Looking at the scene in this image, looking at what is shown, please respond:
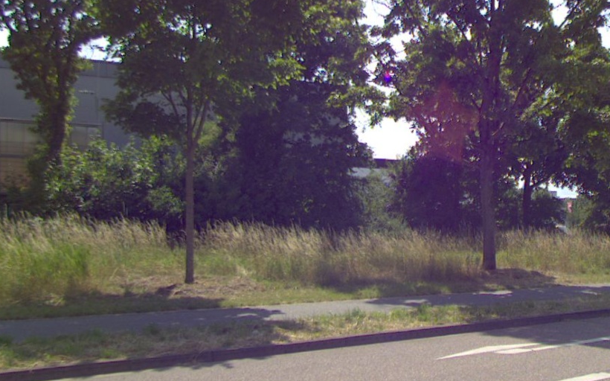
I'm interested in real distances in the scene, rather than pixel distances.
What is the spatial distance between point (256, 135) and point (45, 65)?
8040 mm

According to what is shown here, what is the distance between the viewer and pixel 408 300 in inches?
567

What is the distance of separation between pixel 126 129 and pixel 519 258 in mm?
14402

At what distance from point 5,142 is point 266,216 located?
11976 mm

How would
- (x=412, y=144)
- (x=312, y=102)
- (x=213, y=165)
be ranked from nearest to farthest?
(x=312, y=102) → (x=213, y=165) → (x=412, y=144)

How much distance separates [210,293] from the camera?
14.1 m

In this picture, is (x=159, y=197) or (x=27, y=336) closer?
(x=27, y=336)

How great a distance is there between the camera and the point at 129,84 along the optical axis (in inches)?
559

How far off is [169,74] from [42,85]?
13972 mm

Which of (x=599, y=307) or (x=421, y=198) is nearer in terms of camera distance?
(x=599, y=307)

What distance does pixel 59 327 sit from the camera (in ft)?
34.3

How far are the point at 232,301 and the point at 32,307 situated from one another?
127 inches

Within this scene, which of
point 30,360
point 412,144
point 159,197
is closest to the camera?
point 30,360

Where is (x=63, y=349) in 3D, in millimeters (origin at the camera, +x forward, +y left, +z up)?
(8509, 2665, -1721)

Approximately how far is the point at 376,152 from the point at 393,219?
298 cm

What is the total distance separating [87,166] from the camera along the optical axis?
28.0 meters

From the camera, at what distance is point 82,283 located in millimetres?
13825

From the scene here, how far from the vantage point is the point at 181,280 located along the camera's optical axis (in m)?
15.6

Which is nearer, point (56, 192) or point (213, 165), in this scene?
point (56, 192)

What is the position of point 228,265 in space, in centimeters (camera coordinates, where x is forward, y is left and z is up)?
(1731, 173, -168)

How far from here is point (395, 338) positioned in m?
10.5

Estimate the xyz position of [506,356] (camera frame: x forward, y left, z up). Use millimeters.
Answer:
(8964, -2532, -1999)

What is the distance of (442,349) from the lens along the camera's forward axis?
950 centimetres
